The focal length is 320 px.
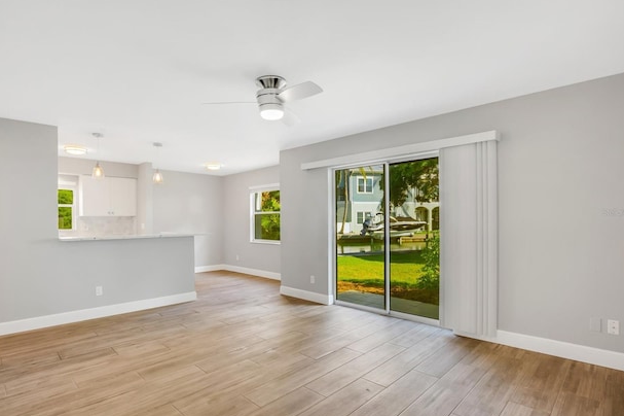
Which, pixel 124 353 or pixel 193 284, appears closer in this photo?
pixel 124 353

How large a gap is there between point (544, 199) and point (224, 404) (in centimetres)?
340

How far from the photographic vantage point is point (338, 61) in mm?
2542

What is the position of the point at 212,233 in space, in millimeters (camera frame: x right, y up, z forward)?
(-2690, -680, 8493)

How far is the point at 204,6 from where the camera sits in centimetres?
188

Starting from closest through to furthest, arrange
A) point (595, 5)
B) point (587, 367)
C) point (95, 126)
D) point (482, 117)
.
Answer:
point (595, 5), point (587, 367), point (482, 117), point (95, 126)

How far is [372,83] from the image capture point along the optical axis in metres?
2.97

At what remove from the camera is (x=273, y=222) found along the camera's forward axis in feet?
24.7

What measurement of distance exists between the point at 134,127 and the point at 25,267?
218 cm

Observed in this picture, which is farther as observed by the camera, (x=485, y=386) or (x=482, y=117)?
(x=482, y=117)

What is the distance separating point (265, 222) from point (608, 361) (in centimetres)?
627

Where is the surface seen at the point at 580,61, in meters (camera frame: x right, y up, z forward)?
(2.16, 1.18, 2.58)

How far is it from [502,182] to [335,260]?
2615mm

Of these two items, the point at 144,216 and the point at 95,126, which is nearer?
the point at 95,126

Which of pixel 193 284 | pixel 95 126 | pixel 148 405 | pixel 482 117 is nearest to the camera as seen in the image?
pixel 148 405

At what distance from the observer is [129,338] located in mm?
3573

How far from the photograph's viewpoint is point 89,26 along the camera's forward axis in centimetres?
206

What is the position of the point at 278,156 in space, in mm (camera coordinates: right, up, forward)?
(-676, 1030, 6288)

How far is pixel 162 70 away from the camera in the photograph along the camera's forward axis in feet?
8.75

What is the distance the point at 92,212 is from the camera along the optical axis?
6522 millimetres

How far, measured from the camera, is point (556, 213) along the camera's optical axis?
10.0 ft

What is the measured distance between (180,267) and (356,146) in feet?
11.2

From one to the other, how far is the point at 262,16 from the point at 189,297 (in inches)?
179
